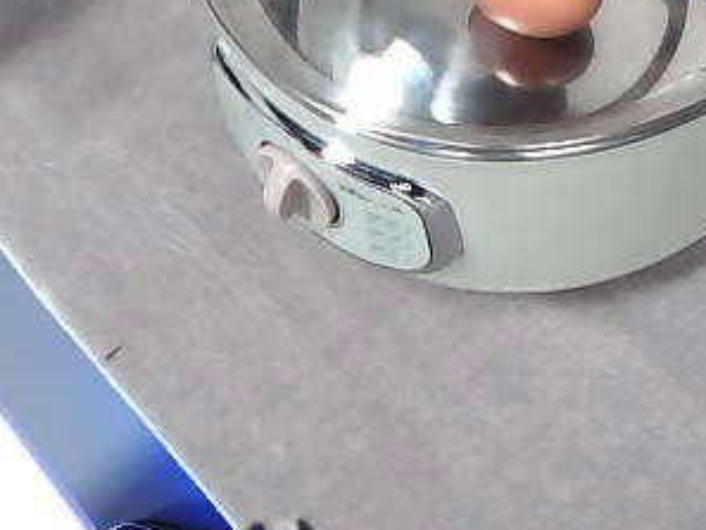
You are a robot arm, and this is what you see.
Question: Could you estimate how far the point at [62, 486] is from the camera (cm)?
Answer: approximately 45.2 centimetres

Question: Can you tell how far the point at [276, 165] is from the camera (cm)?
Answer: approximately 40.3 centimetres

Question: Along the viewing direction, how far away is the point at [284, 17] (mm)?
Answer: approximately 472 millimetres

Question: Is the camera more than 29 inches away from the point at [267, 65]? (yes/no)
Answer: no

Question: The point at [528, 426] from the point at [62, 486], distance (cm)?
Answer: approximately 20.0 centimetres

